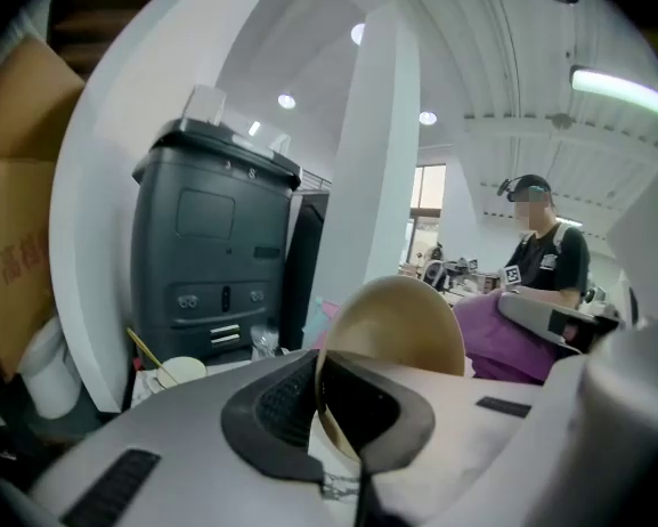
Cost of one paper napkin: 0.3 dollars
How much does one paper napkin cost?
0.3 dollars
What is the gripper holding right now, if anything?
It is holding a beige, bowl-like round item between its dark jaws.
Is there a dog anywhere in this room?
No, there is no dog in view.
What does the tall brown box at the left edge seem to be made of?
Cardboard
What's the depth of the bowl near x=401, y=323 in this frame in m?
0.136
